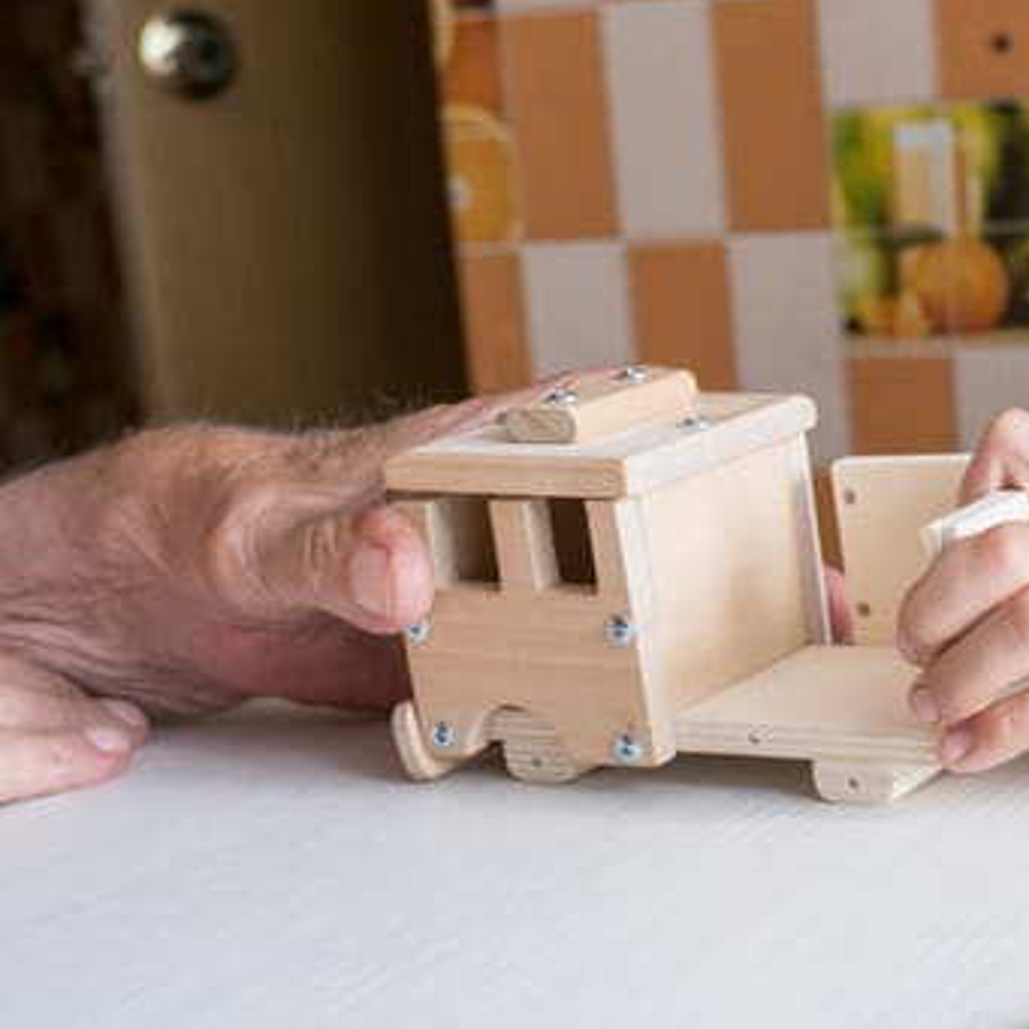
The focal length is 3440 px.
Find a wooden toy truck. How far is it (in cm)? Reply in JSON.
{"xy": [647, 592], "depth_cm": 82.1}
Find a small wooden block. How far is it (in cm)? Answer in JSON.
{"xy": [605, 405], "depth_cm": 84.2}
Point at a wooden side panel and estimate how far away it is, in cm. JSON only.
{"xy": [731, 571], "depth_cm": 85.1}
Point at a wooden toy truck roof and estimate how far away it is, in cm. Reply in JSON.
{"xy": [605, 454], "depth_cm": 81.6}
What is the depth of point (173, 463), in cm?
92.7
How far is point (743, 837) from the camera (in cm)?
79.3
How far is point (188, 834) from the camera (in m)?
0.837
